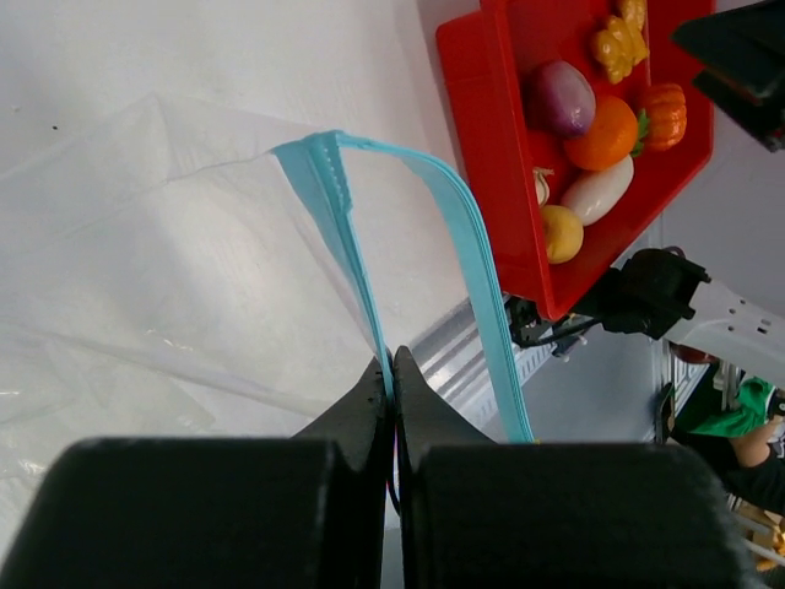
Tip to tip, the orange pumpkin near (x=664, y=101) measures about 80 mm.
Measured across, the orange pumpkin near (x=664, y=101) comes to 47 mm.
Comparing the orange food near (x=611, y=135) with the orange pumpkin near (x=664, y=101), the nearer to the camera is the orange food.
